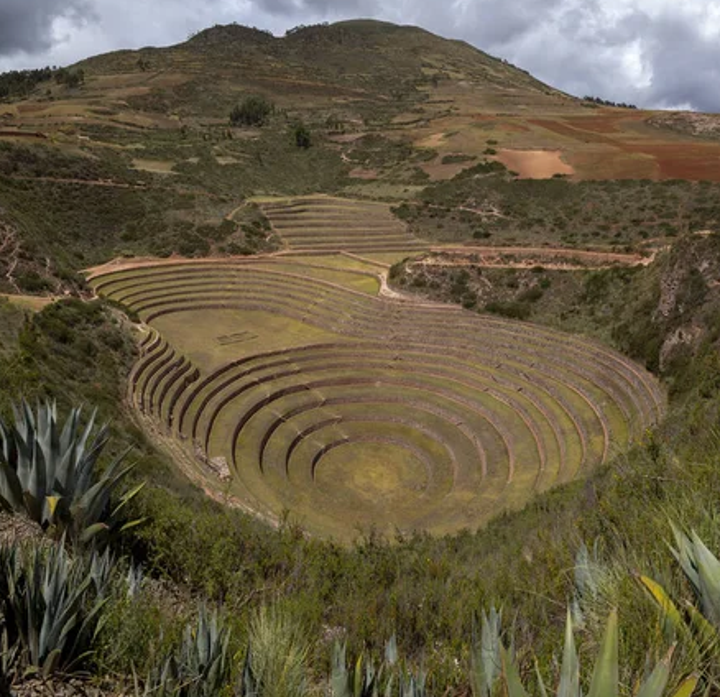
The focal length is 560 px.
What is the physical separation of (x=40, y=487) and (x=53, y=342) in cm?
1313

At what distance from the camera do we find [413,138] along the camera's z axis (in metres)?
63.4

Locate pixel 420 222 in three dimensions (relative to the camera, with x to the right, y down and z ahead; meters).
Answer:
(4.38, -9.17, 39.89)

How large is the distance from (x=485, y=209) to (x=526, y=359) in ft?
73.9

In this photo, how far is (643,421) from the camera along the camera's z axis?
15976 millimetres

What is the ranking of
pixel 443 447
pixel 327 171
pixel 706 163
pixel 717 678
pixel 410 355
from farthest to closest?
pixel 327 171 → pixel 706 163 → pixel 410 355 → pixel 443 447 → pixel 717 678

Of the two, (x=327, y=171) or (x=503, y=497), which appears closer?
(x=503, y=497)

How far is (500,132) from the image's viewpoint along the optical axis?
61.3 metres

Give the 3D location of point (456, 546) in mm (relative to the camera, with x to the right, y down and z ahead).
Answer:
(1738, 3542, 10160)

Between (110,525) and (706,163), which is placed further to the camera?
(706,163)

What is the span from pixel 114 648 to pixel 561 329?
2221 cm

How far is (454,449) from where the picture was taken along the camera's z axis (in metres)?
18.0

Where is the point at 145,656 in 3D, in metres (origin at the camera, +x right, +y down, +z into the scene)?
(-1.44, 2.07, 3.89)

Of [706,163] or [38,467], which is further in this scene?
[706,163]

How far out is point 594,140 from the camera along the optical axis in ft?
183

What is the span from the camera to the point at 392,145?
6110 cm

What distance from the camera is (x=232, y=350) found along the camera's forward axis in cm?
2265

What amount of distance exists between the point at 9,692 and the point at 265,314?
24.3 meters

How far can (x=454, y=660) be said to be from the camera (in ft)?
13.8

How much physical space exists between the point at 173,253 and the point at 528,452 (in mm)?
25661

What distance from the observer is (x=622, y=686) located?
2.66 metres

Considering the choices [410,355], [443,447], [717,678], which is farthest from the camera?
[410,355]

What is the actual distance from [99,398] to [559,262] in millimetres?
21992
